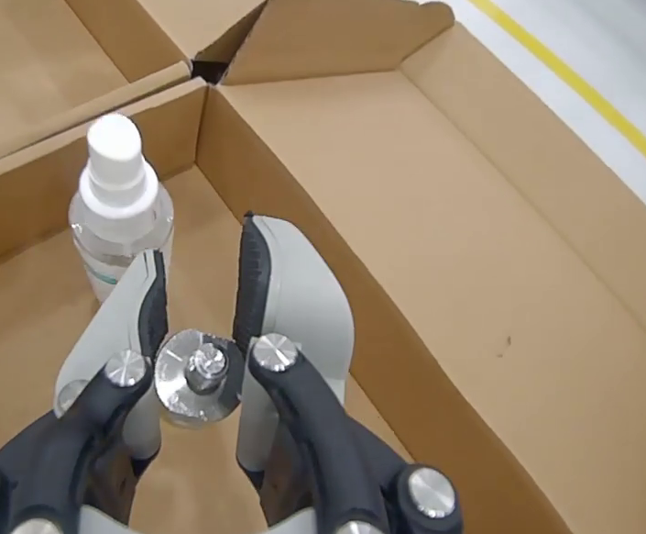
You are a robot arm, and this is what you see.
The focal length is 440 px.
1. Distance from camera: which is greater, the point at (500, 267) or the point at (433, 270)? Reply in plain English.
Depth comparison of the point at (500, 267) and the point at (433, 270): the farther is the point at (500, 267).
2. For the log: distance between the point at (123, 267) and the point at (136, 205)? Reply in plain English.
Measured point to point, the point at (123, 267) and the point at (136, 205) are 3.3 cm apart.
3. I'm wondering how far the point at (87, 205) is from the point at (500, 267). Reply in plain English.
The point at (87, 205) lies at a distance from the point at (500, 267) of about 23.5 cm.
